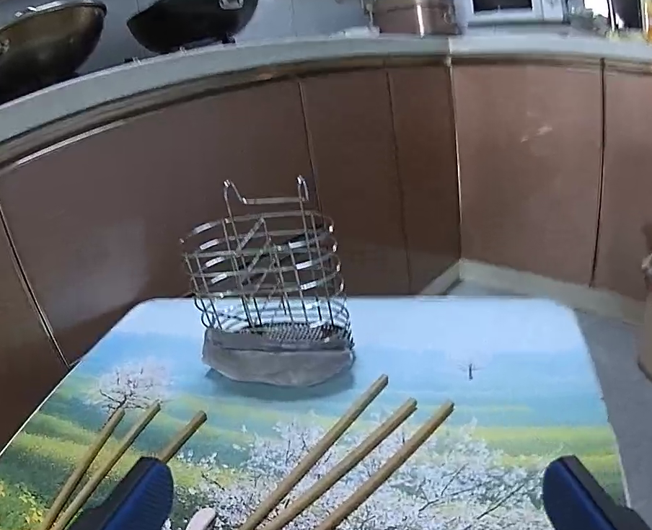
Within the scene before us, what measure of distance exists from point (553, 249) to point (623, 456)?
0.644 meters

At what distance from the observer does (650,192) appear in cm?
90.1

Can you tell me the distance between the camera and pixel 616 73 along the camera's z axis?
0.847 metres

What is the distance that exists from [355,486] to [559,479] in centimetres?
23.0

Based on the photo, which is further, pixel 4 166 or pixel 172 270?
pixel 172 270

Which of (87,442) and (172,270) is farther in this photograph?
(172,270)

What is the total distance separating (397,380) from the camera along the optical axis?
38.9 centimetres

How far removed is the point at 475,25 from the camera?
4.958ft

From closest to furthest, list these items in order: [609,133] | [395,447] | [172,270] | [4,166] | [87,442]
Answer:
[395,447], [87,442], [4,166], [172,270], [609,133]

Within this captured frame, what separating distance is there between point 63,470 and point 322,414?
26.0cm

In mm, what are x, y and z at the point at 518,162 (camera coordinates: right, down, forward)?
(535, -304, 1146)

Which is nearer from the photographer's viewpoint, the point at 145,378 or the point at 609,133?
the point at 145,378

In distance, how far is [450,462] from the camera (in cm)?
29.1

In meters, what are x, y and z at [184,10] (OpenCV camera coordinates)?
(-0.304, -0.548, 0.795)

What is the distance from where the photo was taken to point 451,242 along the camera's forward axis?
1346 mm

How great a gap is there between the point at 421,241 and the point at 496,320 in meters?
0.783

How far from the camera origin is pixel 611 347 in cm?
100.7

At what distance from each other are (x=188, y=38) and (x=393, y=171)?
582 mm

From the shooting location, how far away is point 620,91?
860mm

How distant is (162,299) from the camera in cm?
62.8

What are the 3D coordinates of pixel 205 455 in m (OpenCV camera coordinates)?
(-0.103, 0.156, 0.337)

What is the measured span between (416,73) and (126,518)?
1.157 m

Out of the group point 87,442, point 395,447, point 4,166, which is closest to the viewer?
point 395,447
